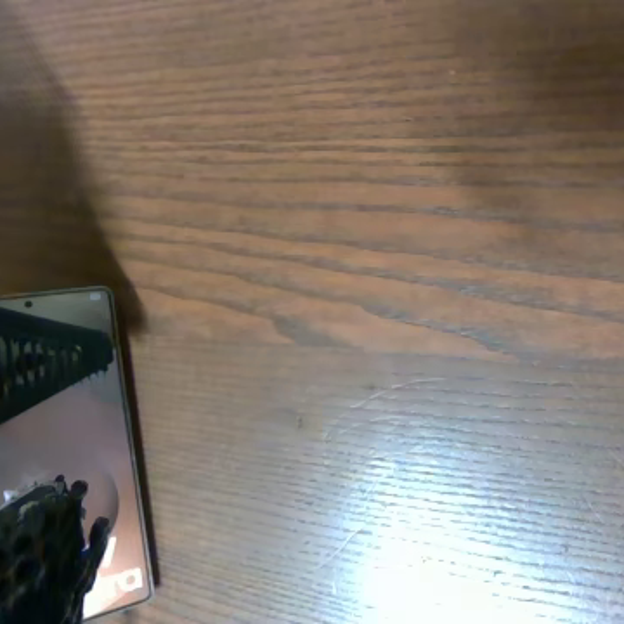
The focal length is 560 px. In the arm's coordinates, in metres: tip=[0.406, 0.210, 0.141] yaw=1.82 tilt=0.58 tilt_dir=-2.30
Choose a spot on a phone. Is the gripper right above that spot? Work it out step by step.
Phone: at (66, 439)
Going straight down, the gripper lands at: (469, 409)
Error right in the image ≈ -0.203 m
Error up in the image ≈ -0.025 m
Image right, in the arm's axes = (cos(yaw), sin(yaw)) = (cos(1.82), sin(1.82)) = (-0.247, 0.969)
Image up, in the arm's axes = (-sin(yaw), cos(yaw)) = (-0.969, -0.247)
Move = error right × image right + error up × image up = -0.203 × (-0.247, 0.969) + (-0.025) × (-0.969, -0.247) = (0.074, -0.191) m
Target = tip + move = (0.406, 0.210) + (0.074, -0.191) = (0.480, 0.019) m
Length of the move = √(0.074² + (-0.191)²) = 0.205 m
Lined up (within 0.02 m)? 0.205 ≥ 0.02, so no
